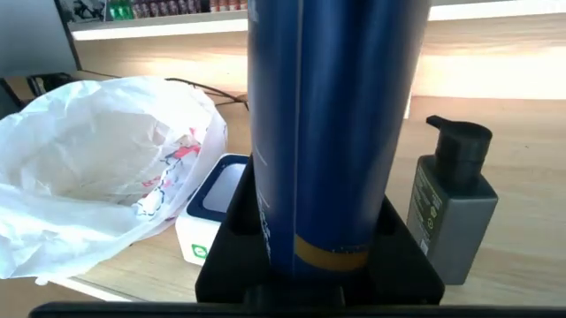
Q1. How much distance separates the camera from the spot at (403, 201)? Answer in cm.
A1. Roughly 30.0 cm.

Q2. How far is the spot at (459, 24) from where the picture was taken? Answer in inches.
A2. Roughly 16.5 in from the viewpoint.

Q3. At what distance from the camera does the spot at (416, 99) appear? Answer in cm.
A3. 51.6 cm or so.

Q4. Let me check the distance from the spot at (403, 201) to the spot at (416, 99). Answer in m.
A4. It's about 0.289 m.

